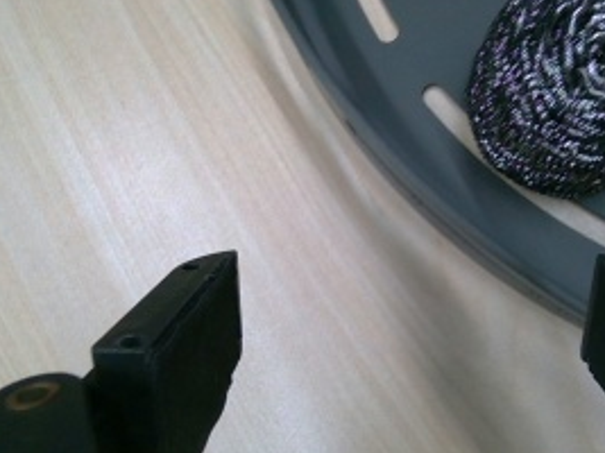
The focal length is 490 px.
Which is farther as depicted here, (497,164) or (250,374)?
(250,374)

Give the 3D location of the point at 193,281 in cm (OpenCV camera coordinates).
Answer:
(-1.8, 0.9, 8.6)

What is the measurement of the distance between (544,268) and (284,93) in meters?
0.106

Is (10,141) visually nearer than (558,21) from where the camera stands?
No

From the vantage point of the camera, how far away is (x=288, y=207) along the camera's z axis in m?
0.172

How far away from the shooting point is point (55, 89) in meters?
0.196

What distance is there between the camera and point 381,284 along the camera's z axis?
16.2 cm

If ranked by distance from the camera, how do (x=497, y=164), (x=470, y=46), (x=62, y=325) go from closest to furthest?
(x=497, y=164) → (x=470, y=46) → (x=62, y=325)

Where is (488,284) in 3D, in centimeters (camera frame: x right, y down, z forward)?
(6.1, 1.9, 15.4)

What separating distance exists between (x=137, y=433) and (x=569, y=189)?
126 mm

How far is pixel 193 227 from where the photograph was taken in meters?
0.178

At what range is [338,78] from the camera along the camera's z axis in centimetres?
17.1

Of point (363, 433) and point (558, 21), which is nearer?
point (558, 21)

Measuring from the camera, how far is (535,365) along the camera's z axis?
0.148 metres

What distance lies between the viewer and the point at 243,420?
0.167 meters

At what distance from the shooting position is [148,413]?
0.068 meters

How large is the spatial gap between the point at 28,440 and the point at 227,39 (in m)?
0.155

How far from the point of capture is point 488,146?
0.460 feet

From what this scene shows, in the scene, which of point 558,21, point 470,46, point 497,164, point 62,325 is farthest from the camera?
point 62,325

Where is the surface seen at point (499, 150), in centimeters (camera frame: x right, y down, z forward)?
(5.7, -2.2, 13.7)

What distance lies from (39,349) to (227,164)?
0.094m

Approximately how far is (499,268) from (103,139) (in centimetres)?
14.7

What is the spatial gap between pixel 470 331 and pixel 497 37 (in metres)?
0.089
